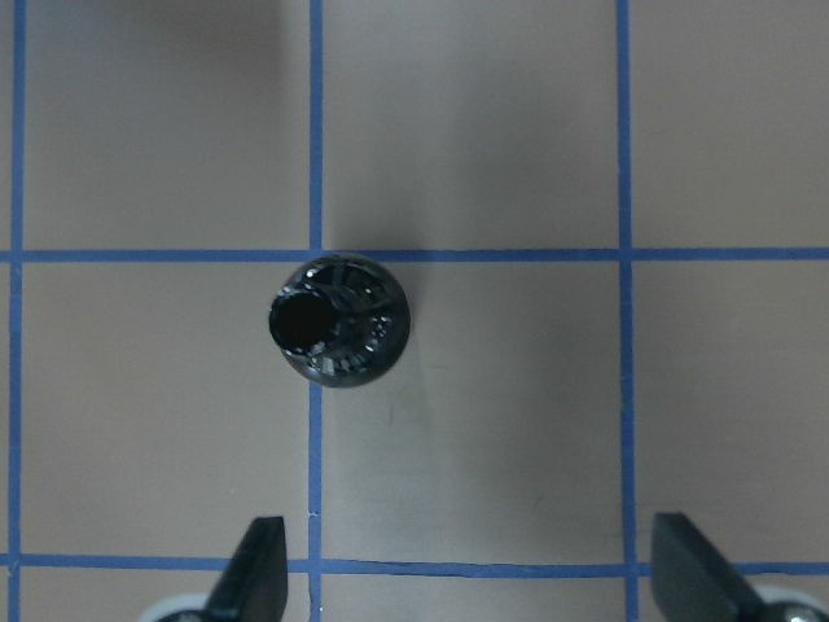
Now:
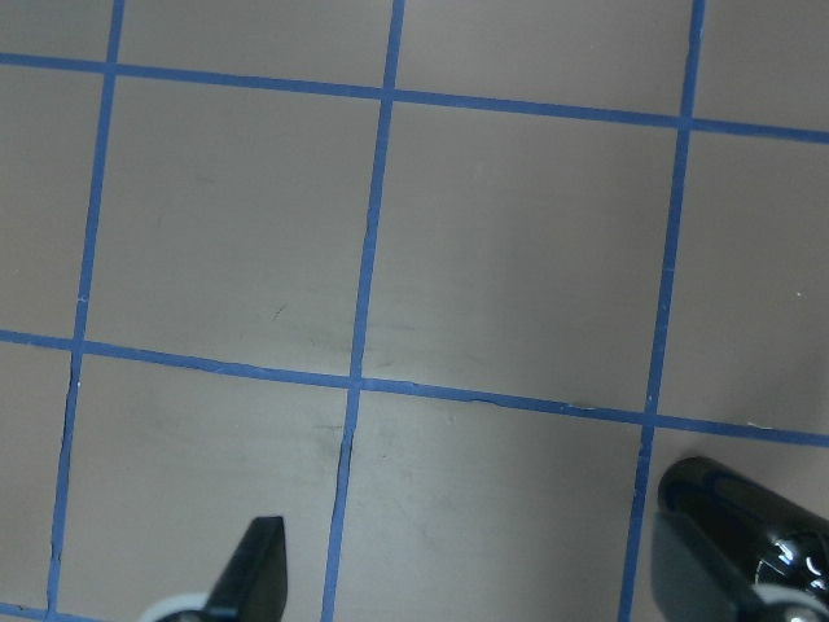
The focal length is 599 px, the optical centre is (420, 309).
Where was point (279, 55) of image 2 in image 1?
[502, 224]
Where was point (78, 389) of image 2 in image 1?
[320, 615]
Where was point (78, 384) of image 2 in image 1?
[320, 609]
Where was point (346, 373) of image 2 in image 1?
[621, 561]
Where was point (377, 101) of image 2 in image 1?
[615, 263]
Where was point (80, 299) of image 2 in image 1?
[312, 514]
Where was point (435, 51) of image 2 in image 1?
[671, 204]
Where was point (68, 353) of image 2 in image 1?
[304, 575]
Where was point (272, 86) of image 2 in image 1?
[499, 258]
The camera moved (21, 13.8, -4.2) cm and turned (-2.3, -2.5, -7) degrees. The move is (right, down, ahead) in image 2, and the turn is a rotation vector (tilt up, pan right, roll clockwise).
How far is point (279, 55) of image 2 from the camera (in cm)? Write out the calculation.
Same point in image 1: (502, 224)
Lens distortion: small
Without the rotation = (502, 224) rotated by (2.3, 2.5, 7) degrees = (541, 211)
Parallax in x = 541 - 279 = 262 px
Pixels from centre = 541 - 420 = 121 px
Depth = (focal length * move right - pixels from centre * move ahead) / parallax = (599 * 21 - 121 * (-4.2)) / 262 = (12579 - (-508.2)) / 262 = 13087.2 / 262 = 50.0 cm
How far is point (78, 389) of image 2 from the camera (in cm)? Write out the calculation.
Same point in image 1: (320, 615)
Lens distortion: small
Without the rotation = (320, 615) rotated by (2.3, 2.5, 7) degrees = (314, 571)
Parallax in x = 314 - 78 = 236 px
Pixels from centre = 314 - 420 = -106 px
Depth = (focal length * move right - pixels from centre * move ahead) / parallax = (599 * 21 - (-106) * (-4.2)) / 236 = (12579 - 445.2) / 236 = 12133.8 / 236 = 51.4 cm
